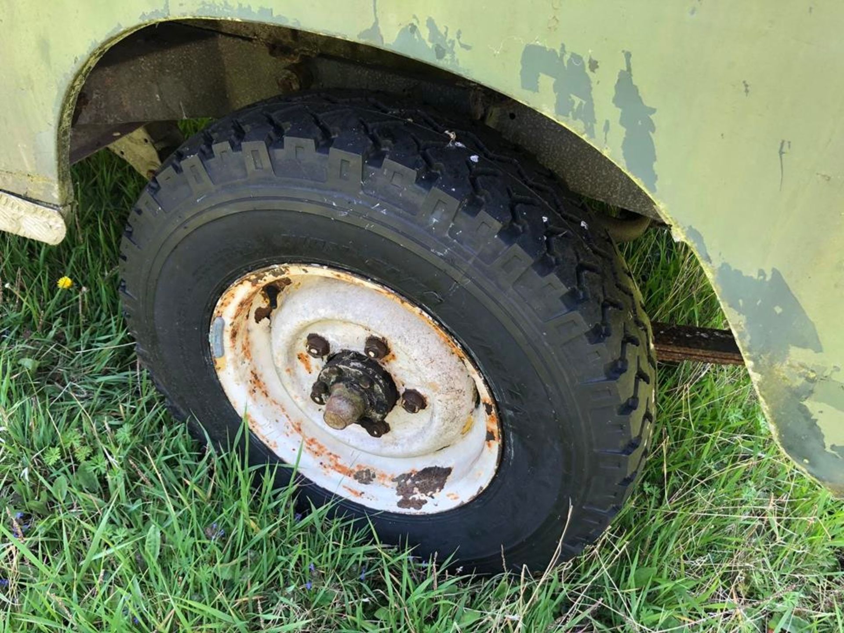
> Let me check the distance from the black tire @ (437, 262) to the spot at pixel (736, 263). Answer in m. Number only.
0.35
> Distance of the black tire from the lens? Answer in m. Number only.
1.35
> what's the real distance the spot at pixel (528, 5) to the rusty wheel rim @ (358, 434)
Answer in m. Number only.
0.74
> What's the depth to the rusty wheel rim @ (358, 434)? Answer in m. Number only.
1.65
